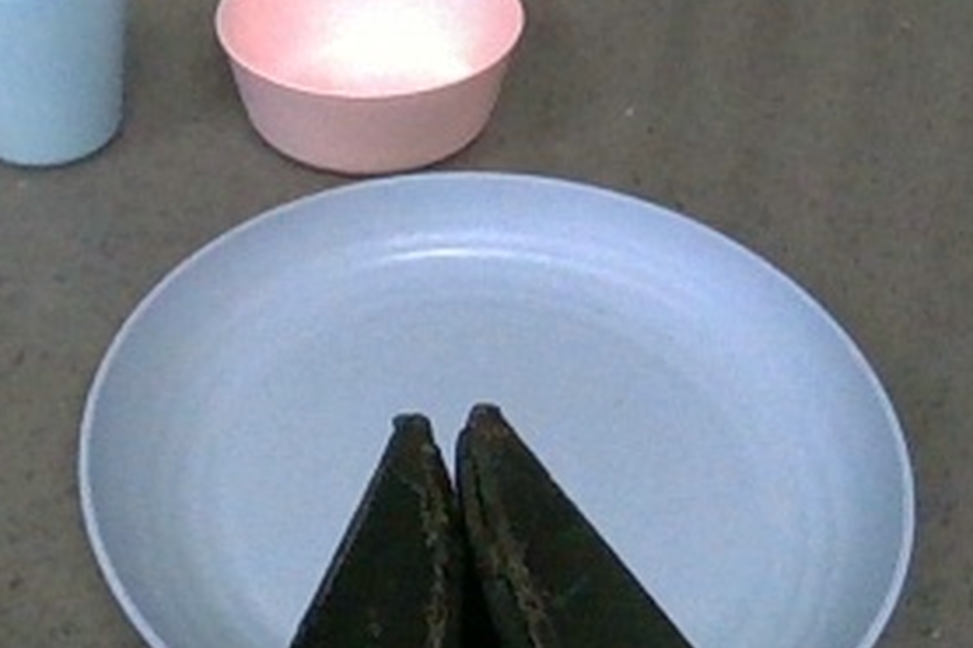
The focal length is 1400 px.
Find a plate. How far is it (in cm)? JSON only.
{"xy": [701, 408], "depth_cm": 41.3}
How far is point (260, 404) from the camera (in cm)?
41.6
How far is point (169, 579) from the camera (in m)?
0.355
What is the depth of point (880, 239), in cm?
49.3
